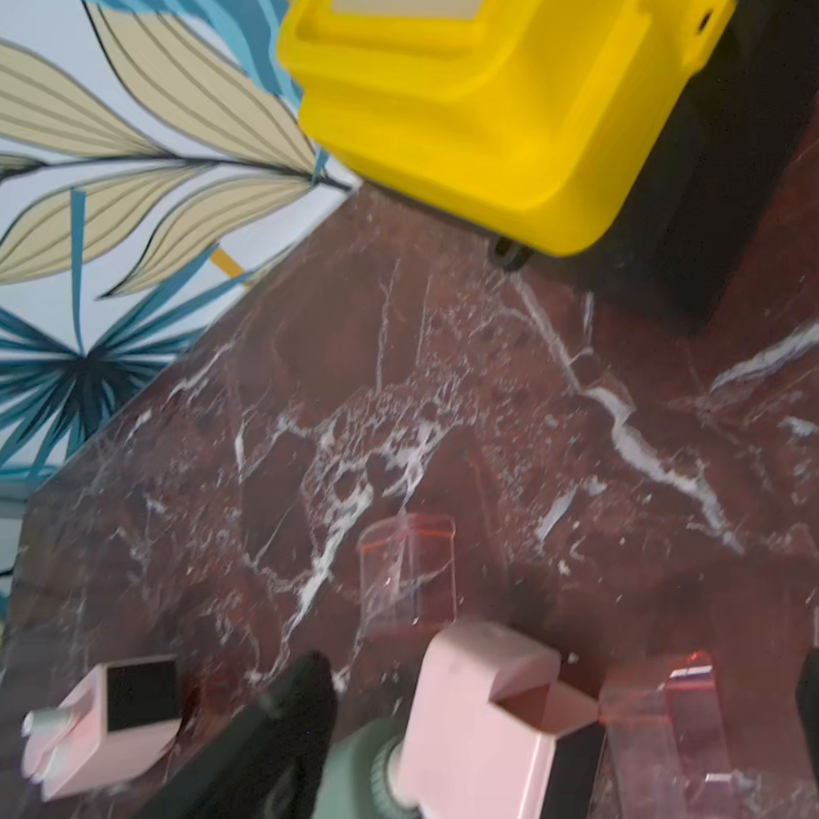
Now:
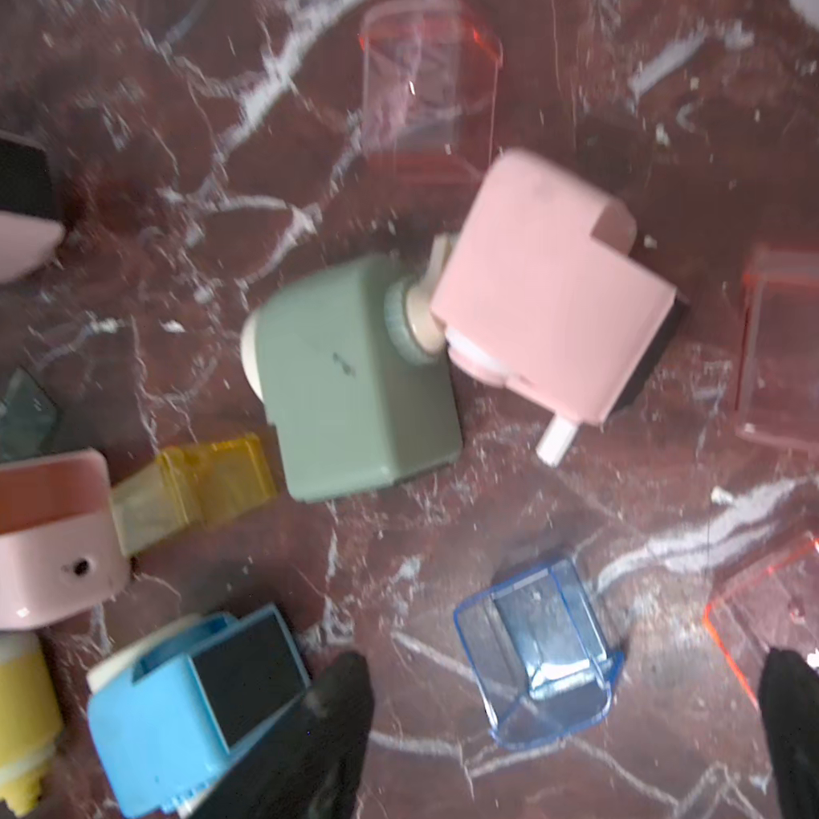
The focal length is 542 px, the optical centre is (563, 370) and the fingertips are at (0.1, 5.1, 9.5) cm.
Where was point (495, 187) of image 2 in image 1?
[427, 668]
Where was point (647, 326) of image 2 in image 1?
[539, 773]
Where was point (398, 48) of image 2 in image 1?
[379, 552]
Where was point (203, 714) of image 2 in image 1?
out of view
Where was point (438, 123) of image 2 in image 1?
[415, 590]
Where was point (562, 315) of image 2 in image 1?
[478, 775]
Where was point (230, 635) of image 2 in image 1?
out of view
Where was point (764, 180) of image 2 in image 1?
[640, 590]
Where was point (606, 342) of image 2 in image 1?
[512, 796]
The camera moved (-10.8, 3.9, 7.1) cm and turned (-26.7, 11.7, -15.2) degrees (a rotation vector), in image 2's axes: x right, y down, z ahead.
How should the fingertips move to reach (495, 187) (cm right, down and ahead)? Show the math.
Match in image 1: (427, 668)
Lens distortion: small
With the camera's turn undone = (427, 668) rotated by (26.7, -11.7, 15.2) degrees = (284, 346)
Shift in x = 284 - 495 = -211 px
Pixels from centre = 284 - 563 = -279 px
Depth = (focal length * move right - pixels from centre * move ahead) / shift = (542 * (-10.8) - (-279) * 7.1) / (-211) = (-5853.6 - (-1980.9)) / (-211) = -3872.7 / (-211) = 18.4 cm
Right of the camera: about -2.3 cm
Down from the camera: about -5.8 cm
From the fingertips = (right, down, depth) - fingertips = (-2.3, -5.8, 18.4) - (0.1, 5.1, 9.5) = (-2.4, -10.9, 8.9) cm
Between the fingers? no
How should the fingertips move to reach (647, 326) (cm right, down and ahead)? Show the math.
Match in image 1: (539, 773)
Lens distortion: small
With the camera's turn undone = (539, 773) rotated by (26.7, -11.7, 15.2) degrees = (380, 446)
Shift in x = 380 - 647 = -267 px
Pixels from centre = 380 - 563 = -183 px
Depth = (focal length * move right - pixels from centre * move ahead) / shift = (542 * (-10.8) - (-183) * 7.1) / (-267) = (-5853.6 - (-1299.3)) / (-267) = -4554.3 / (-267) = 17.1 cm
Right of the camera = (x - centre x) * depth / focal length = (647 - 563) * 17.1 / 542 = 2.7 cm
Down from the camera = (y - centre y) * depth / focal length = (326 - 370) * 17.1 / 542 = -1.4 cm
From the fingertips = (right, down, depth) - fingertips = (2.7, -1.4, 17.1) - (0.1, 5.1, 9.5) = (2.6, -6.5, 7.6) cm
Between the fingers? no
